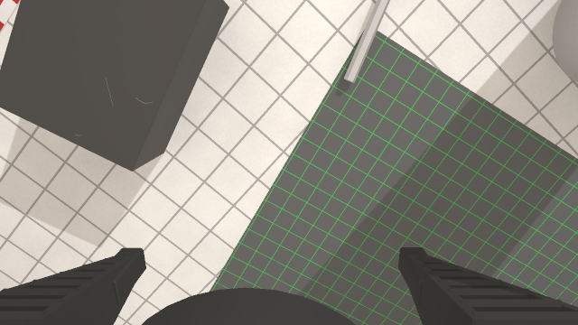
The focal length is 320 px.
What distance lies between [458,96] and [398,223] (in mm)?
63

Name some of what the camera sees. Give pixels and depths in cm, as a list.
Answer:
- block (108,70): 10.6 cm

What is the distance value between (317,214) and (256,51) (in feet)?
0.258

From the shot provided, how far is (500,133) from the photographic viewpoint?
141mm

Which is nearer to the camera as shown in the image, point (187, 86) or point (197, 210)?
point (187, 86)

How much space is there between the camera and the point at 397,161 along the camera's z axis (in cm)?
14.5

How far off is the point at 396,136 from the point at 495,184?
5.3cm

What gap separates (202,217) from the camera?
0.500 feet

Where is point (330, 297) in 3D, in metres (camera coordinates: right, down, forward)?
(0.021, 0.069, 0.163)

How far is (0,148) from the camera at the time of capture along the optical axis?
14.4 centimetres

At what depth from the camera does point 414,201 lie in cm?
15.0

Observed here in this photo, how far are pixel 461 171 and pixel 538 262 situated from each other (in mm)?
64

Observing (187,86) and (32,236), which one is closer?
(187,86)

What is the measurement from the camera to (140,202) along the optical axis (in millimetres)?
151

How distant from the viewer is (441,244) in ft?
0.509

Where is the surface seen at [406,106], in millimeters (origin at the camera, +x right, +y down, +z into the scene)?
(51, -24, 138)

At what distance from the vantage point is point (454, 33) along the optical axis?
131 mm
